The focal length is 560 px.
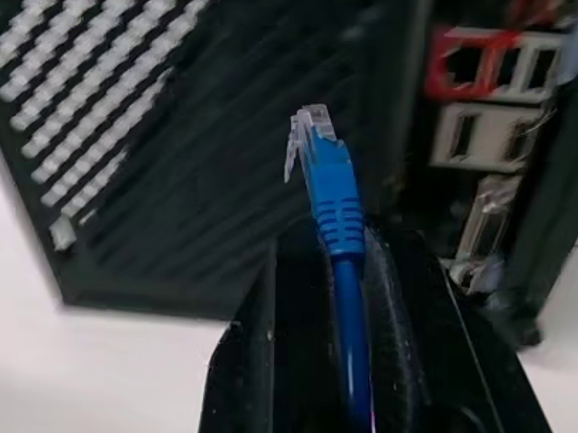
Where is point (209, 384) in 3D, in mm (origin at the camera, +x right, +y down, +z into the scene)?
(-9, 19, 65)

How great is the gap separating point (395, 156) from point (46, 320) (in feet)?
0.519

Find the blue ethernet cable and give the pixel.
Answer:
[341, 256]

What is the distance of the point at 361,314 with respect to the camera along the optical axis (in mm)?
81

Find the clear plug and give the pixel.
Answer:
[308, 132]

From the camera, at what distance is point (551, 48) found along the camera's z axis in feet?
0.459

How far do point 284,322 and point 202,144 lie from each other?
0.112m

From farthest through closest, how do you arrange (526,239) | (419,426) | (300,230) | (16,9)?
(526,239) → (16,9) → (300,230) → (419,426)

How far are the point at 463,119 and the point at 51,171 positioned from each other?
130 millimetres

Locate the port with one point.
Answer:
[476, 135]

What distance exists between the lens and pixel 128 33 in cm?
14.6

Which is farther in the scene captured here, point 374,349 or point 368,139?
point 368,139

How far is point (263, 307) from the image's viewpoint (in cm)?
7.0

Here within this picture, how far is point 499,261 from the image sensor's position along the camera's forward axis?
199mm

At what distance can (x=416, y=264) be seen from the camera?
0.074 metres

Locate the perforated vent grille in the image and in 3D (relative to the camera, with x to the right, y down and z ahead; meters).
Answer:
(117, 30), at (-0.046, -0.049, 0.146)

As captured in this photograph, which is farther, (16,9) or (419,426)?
(16,9)

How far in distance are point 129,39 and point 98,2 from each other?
0.012 meters

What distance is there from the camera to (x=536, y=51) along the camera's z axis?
0.141 m

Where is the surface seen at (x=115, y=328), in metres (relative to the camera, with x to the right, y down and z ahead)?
(-0.071, 0.046, 0.230)

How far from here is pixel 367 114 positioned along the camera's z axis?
15.9 cm
